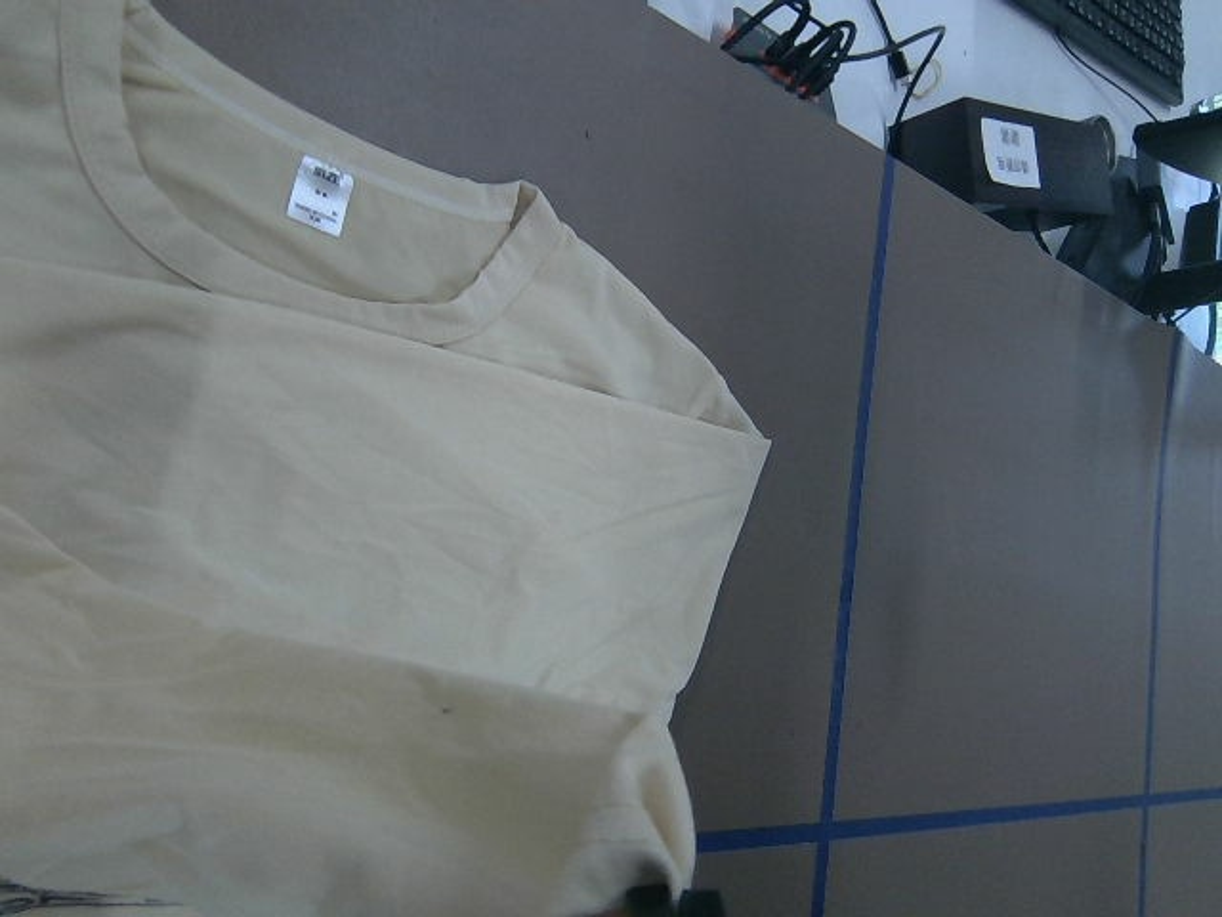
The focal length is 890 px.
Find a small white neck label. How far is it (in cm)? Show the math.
Location: (319, 195)
Edge pixels: (311, 227), (330, 165)
Size in pixels = √((330 - 311)² + (227 - 165)²) = 65 px
Real size ≈ 2.6 cm
Distance from the camera = focal length · real size / size in pixels = 890 · 2.6 / 65 = 35.6 cm
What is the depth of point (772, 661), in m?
0.47
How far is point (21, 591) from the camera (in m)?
0.27
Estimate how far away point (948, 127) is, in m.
0.68
